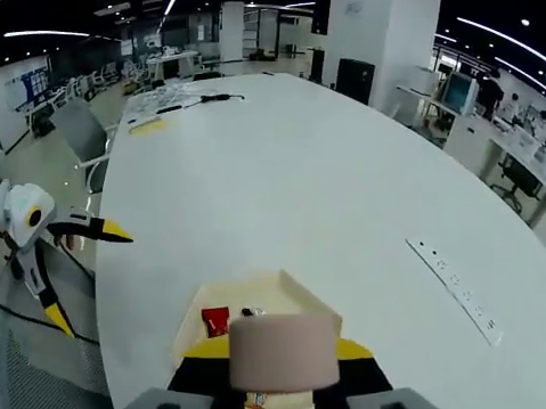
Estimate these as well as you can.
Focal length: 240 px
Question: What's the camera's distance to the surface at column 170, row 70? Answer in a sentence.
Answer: Its depth is about 4.627 metres.

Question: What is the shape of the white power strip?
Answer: The power strip is long, narrow and straight.

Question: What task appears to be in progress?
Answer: A gripper appears to be moving an item at an open container.

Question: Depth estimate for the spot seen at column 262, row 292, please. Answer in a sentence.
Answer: It's roughly 0.334 metres from the lens.

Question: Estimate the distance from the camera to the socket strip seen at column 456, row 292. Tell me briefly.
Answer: 0.332 metres, roughly.

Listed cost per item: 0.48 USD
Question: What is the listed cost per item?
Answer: The listed cost per item is 0.48 USD.

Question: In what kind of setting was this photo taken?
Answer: An open-plan office

